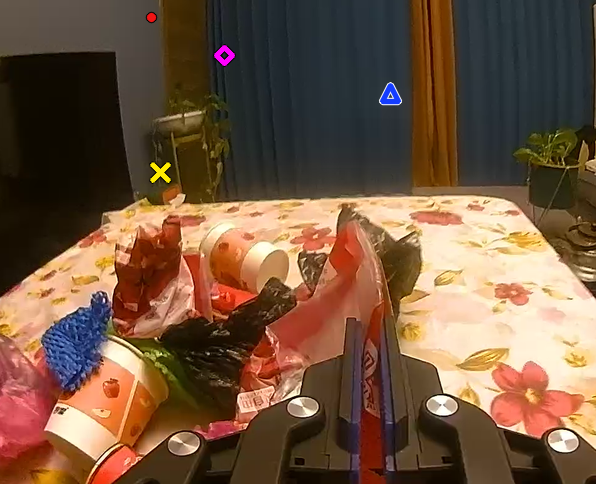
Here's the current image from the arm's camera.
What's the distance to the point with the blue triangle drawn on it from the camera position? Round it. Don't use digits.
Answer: Two hundred eighty-one centimetres.
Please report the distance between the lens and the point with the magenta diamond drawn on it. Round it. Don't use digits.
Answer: Two hundred ninety-four centimetres.
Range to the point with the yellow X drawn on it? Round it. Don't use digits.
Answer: Two hundred seventeen centimetres.
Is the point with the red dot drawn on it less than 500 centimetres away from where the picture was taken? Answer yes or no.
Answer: Yes.
